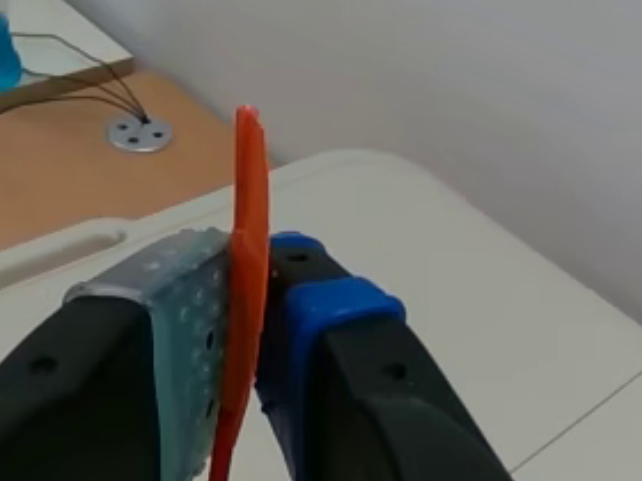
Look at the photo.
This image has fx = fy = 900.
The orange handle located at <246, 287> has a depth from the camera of 12 cm.
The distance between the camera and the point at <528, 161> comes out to 77 cm.
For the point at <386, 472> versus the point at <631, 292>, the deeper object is the point at <631, 292>.
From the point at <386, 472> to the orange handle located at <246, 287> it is 4 cm.
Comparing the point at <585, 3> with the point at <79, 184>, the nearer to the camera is the point at <585, 3>.
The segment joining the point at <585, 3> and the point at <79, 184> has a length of 55 cm.
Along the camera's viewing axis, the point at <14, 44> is 114 cm out.
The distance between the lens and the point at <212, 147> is 105 cm.
